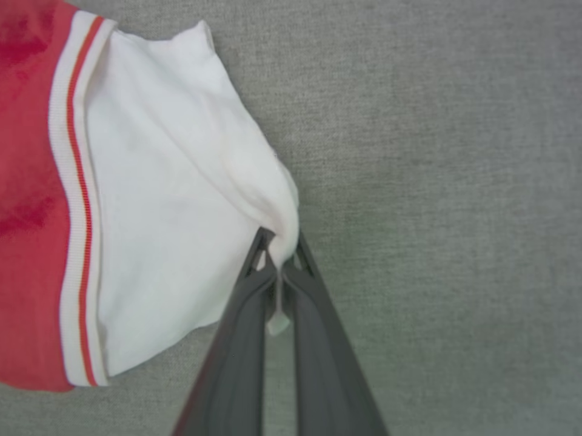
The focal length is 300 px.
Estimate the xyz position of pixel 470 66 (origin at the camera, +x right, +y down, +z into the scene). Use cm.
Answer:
(7.4, -6.2, 12.3)

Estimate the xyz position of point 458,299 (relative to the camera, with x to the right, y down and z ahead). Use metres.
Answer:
(0.068, 0.033, 0.124)

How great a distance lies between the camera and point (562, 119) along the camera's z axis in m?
0.122

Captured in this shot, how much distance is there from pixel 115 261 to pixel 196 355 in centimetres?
5.4

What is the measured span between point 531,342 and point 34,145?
222 millimetres

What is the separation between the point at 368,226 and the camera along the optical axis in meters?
0.124

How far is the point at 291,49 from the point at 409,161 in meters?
0.069

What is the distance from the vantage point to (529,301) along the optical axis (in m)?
0.123

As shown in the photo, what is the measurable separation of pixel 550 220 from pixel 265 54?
0.137m

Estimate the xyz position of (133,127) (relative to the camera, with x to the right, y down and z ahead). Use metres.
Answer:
(-0.064, -0.037, 0.116)

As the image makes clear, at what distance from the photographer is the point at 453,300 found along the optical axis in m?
0.124

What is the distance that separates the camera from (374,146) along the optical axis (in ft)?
0.406

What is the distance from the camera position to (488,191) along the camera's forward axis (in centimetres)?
12.3

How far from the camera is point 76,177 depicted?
11.8 cm

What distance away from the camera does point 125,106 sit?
0.117m

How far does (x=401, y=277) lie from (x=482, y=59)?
0.315 ft

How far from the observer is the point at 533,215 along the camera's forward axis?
0.123 meters

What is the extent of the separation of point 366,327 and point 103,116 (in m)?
0.141
